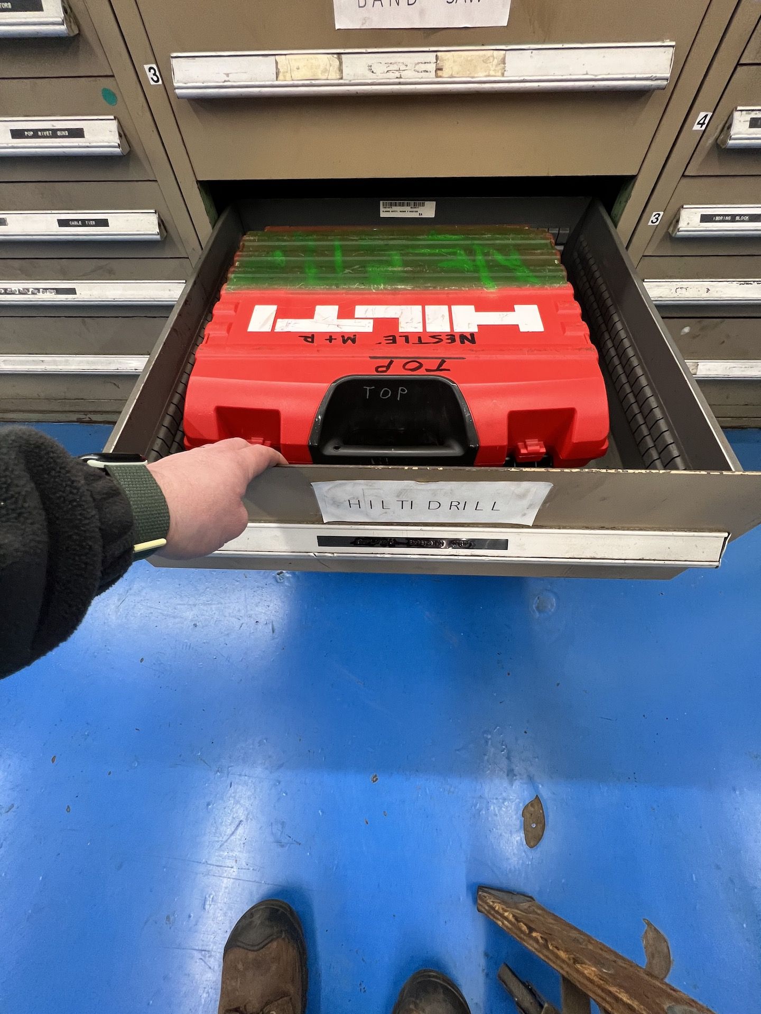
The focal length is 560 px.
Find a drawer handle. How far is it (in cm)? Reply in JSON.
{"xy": [494, 538], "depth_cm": 59.5}
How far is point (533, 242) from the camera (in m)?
0.73
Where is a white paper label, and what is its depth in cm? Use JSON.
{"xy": [429, 502], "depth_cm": 53.3}
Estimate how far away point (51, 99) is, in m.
0.61
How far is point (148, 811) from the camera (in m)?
0.75
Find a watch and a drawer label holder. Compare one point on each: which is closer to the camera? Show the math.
Watch: pixel (138, 498), depth ≈ 42.7 cm
Drawer label holder: pixel (423, 69), depth ≈ 57.0 cm
Comparison: 42.7 < 57.0
Answer: watch
